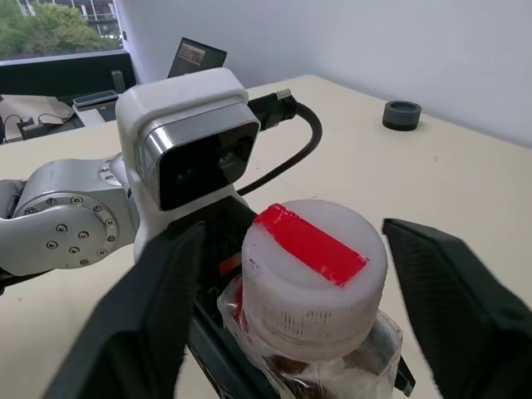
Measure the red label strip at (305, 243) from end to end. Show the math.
Physical size ~ 3.6 cm
Endpoints: (259, 214), (355, 274)
Size in pixels = sqrt((355 - 259)**2 + (274 - 214)**2) = 113 px
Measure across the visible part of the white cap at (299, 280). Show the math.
Physical size ~ 4.1 cm
Endpoints: (242, 281), (384, 279)
Size in pixels = sqrt((384 - 242)**2 + (281 - 279)**2) = 142 px
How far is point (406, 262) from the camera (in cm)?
8.6
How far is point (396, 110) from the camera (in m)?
0.60
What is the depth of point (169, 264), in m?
0.07
